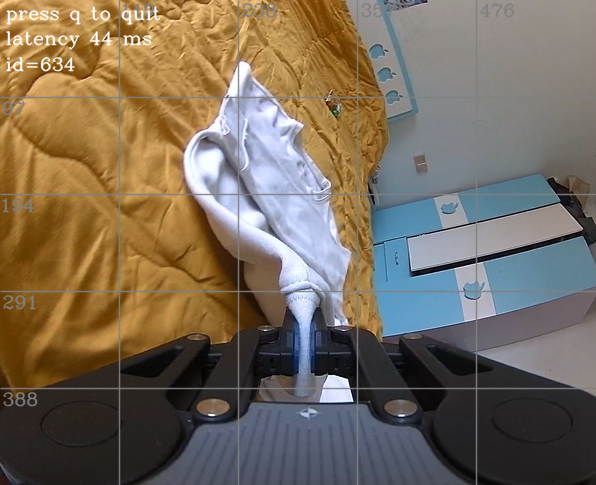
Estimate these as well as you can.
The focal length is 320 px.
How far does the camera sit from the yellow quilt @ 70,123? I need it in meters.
0.15 m
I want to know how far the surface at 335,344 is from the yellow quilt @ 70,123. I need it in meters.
0.19 m
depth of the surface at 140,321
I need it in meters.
0.18 m
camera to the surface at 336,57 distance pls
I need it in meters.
1.45 m
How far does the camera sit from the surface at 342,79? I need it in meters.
1.48 m
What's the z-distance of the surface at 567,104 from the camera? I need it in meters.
1.65 m
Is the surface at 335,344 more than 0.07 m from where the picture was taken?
yes
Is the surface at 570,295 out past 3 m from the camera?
no
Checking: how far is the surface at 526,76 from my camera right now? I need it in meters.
1.63 m
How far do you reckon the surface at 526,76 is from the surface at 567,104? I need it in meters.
0.48 m
